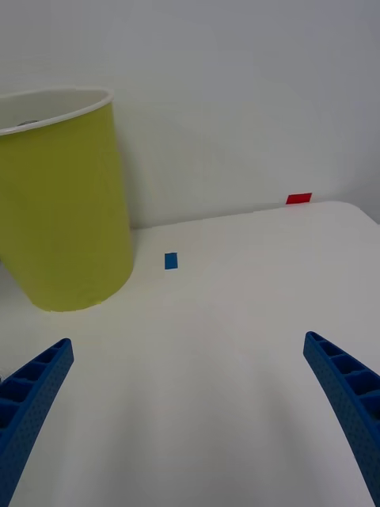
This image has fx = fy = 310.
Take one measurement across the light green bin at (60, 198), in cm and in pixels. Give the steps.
Actual size ≈ 28.2 cm
Opposite edges: (50, 90), (71, 310)
Size in pixels = √((71 - 50)² + (310 - 90)²) = 221 px
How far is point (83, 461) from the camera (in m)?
0.259
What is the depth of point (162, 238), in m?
0.507
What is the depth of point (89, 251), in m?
0.356
